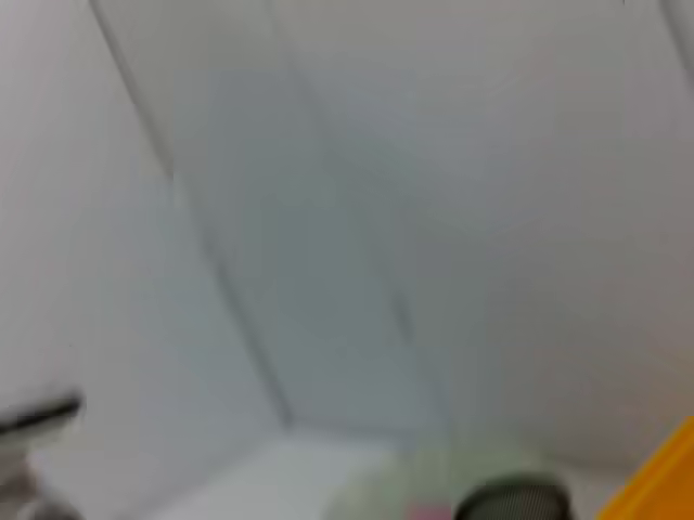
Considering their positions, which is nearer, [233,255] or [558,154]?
[558,154]

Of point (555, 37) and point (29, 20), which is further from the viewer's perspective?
point (29, 20)

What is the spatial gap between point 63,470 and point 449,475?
569 mm

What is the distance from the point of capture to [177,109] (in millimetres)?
958

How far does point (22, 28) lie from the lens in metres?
0.981

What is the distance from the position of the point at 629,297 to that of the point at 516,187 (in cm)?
13.6

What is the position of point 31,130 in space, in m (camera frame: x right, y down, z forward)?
(-0.470, -0.191, 0.967)

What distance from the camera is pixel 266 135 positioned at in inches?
32.59

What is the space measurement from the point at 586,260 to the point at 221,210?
565 millimetres

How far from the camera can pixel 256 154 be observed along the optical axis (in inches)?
33.78

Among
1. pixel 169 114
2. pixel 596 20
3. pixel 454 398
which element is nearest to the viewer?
pixel 596 20

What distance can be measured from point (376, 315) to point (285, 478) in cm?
37.0

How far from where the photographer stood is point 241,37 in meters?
0.791

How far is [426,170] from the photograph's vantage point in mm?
663

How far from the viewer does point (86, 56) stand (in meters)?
1.024

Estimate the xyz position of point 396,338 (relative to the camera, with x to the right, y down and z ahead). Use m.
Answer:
(0.051, 0.093, 0.792)

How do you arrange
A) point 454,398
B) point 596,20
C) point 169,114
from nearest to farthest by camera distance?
point 596,20 → point 454,398 → point 169,114

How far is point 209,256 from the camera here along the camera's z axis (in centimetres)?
105.2

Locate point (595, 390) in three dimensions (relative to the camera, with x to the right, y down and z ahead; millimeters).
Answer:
(227, 122, 623)

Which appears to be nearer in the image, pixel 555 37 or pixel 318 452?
pixel 555 37

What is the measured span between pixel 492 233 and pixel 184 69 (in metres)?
0.512

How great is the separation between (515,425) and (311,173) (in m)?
0.369

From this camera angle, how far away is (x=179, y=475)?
1013mm
